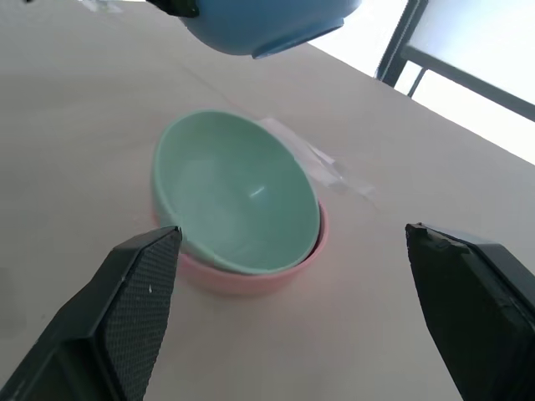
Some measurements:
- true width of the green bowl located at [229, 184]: 13.1 centimeters
